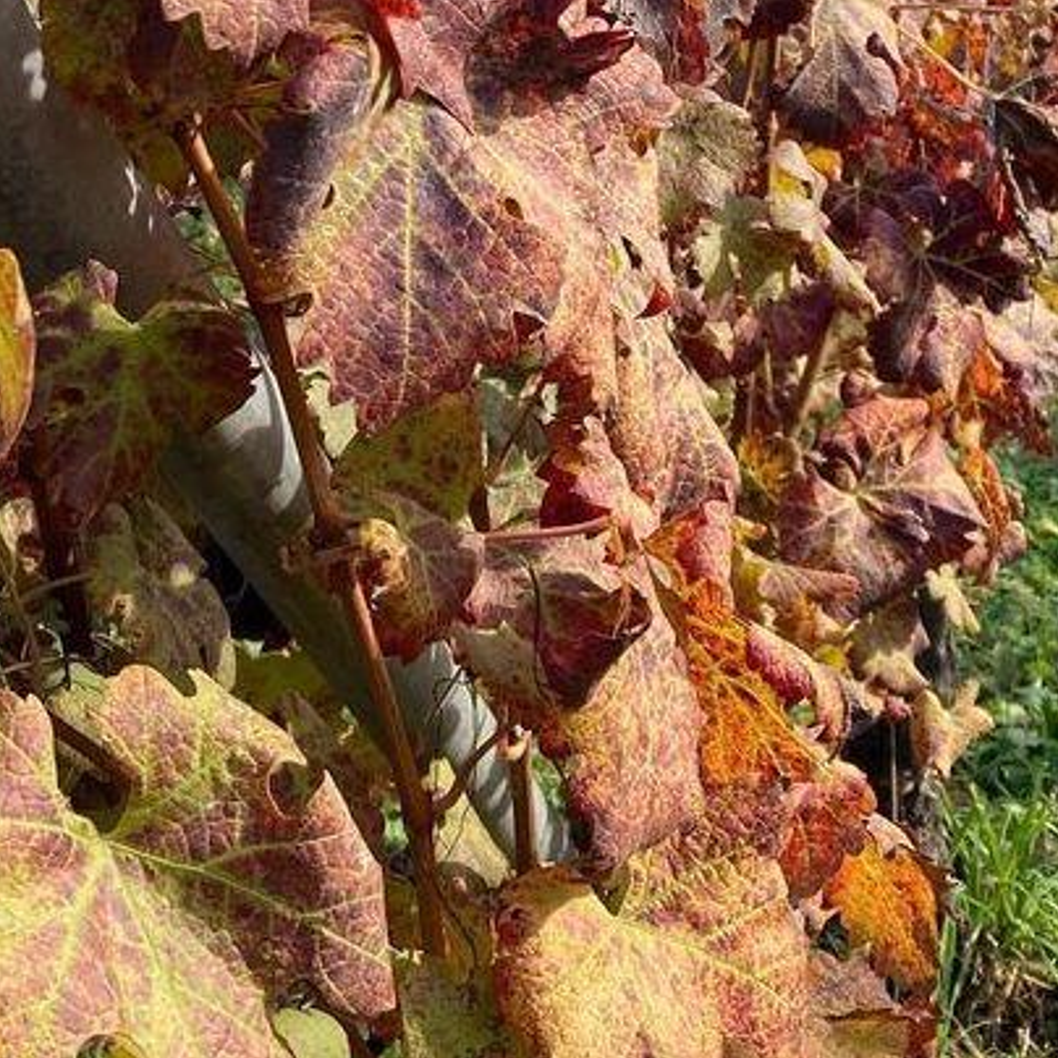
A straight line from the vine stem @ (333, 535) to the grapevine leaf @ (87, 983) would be 176 mm long.
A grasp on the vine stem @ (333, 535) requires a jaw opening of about 9 mm.
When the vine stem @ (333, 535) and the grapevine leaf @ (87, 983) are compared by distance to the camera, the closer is the grapevine leaf.
